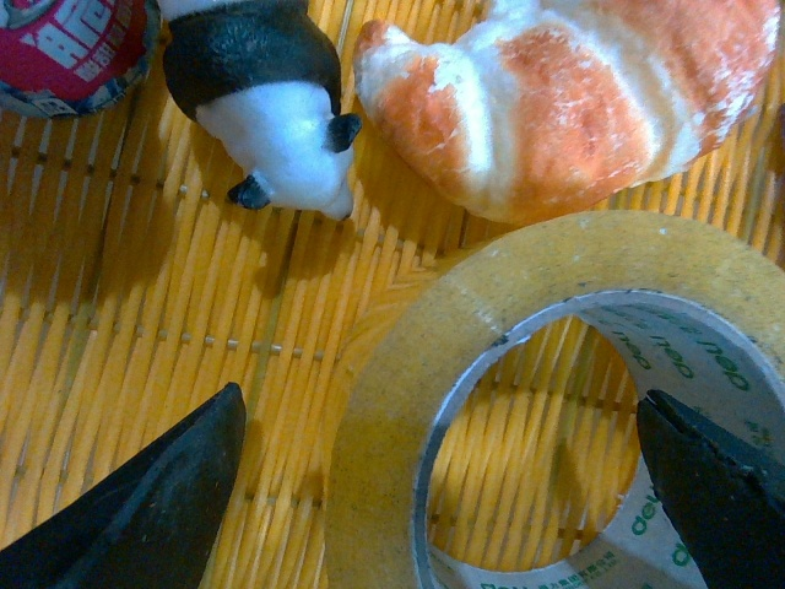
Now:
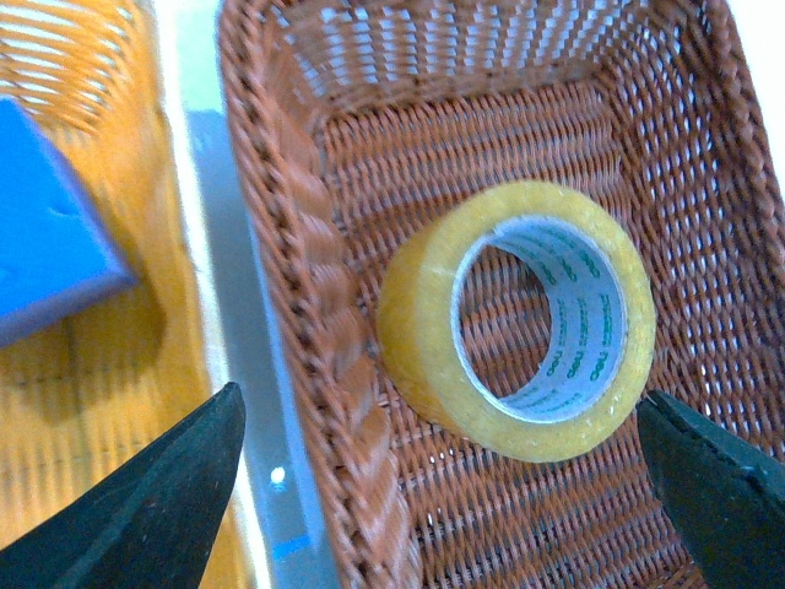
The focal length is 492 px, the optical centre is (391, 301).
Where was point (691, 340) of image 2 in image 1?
out of view
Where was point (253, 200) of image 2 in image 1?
out of view
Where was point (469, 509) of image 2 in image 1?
out of view
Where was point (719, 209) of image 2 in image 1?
out of view
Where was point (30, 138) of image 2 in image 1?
out of view
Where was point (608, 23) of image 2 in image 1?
out of view
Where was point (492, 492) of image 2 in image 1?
out of view
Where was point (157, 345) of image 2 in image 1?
out of view
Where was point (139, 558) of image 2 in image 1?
on the gripper
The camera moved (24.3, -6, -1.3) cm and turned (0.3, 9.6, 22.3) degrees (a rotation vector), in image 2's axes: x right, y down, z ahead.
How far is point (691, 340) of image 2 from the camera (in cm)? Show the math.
In image 1: out of view, so can't triangulate
Depth ≈ 26.4 cm
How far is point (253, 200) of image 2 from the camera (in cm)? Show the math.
In image 1: out of view, so can't triangulate
Depth ≈ 16.2 cm
